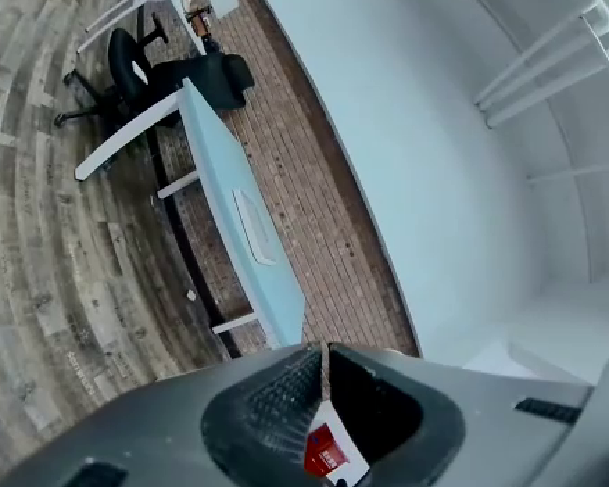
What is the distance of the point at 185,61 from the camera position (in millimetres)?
1136

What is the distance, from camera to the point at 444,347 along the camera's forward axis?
1.460m

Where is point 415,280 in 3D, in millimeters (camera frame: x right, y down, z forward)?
(836, 291, 1443)

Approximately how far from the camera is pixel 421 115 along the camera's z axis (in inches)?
54.15

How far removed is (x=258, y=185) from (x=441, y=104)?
1703 mm

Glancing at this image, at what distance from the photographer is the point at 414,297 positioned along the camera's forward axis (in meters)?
1.450

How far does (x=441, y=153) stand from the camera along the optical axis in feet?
4.552

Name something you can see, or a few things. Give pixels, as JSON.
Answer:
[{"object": "table", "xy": [229, 179]}]

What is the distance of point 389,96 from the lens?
4.511ft

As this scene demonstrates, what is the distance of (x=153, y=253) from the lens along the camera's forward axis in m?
1.287

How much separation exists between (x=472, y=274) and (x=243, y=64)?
254.4 centimetres

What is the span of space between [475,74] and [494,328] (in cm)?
251.1

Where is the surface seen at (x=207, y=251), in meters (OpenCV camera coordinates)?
(-0.775, 0.068, 1.613)

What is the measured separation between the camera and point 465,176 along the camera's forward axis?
1390 mm

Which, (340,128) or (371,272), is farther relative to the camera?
(371,272)

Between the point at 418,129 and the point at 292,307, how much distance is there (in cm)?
159.7
